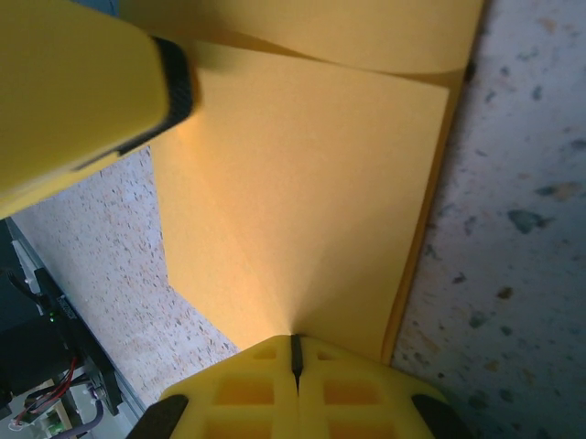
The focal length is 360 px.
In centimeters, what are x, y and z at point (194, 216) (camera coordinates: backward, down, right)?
(-11.1, -0.2, -3.1)

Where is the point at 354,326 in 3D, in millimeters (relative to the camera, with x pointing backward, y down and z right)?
(-76, 22, 13)

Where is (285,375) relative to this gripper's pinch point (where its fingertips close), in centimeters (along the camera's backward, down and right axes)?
(2.4, -0.5, -0.3)

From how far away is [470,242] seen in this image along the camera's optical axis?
2.12 inches

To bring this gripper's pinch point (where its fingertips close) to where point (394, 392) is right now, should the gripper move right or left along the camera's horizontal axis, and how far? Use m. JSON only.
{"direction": "right", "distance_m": 0.016}

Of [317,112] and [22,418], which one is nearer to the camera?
[317,112]

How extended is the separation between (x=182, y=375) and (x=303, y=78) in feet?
0.526

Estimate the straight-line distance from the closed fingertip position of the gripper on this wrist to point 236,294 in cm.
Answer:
2.8

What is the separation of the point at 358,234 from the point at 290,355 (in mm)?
32

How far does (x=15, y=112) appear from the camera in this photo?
1.85 inches

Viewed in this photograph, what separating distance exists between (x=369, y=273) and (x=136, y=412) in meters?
0.313

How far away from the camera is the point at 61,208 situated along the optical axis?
24.9cm

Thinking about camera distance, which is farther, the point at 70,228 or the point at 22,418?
the point at 22,418

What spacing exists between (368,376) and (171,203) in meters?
0.083

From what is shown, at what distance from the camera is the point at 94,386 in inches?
14.23

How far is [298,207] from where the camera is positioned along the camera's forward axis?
7.6 cm

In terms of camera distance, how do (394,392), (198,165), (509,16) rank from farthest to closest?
(198,165) → (394,392) → (509,16)

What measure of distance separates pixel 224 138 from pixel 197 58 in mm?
19

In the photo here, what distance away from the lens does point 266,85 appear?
0.232 feet

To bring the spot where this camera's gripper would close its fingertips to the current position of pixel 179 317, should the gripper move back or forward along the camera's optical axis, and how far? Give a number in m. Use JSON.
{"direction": "forward", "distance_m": 0.059}

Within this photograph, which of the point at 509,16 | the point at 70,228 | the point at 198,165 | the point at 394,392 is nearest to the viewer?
the point at 509,16

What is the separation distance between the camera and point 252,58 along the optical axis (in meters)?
0.071

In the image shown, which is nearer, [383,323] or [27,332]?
[383,323]

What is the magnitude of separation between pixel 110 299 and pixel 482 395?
230mm

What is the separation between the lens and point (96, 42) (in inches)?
2.07

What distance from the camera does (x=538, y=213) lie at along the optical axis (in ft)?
0.152

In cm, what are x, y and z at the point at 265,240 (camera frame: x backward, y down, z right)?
(-8.9, 0.4, -0.7)
